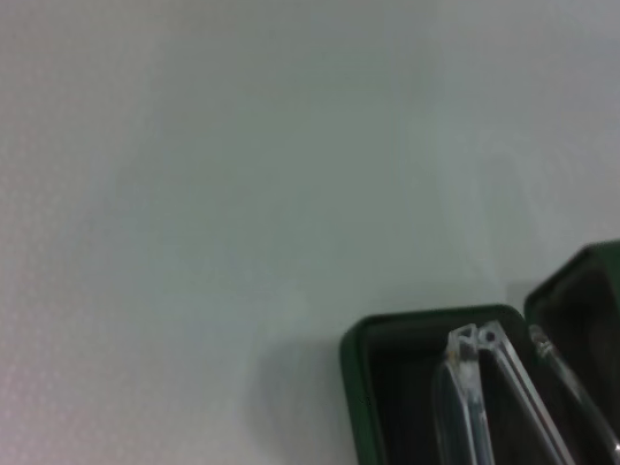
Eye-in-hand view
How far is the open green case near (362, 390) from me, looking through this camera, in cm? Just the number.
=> 21.5
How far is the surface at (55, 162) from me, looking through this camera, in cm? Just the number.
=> 22.7
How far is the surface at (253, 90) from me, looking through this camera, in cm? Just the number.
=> 26.3
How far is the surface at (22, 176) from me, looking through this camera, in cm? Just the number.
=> 22.1
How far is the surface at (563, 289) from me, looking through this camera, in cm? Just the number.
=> 20.6
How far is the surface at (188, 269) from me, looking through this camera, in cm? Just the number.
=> 22.6
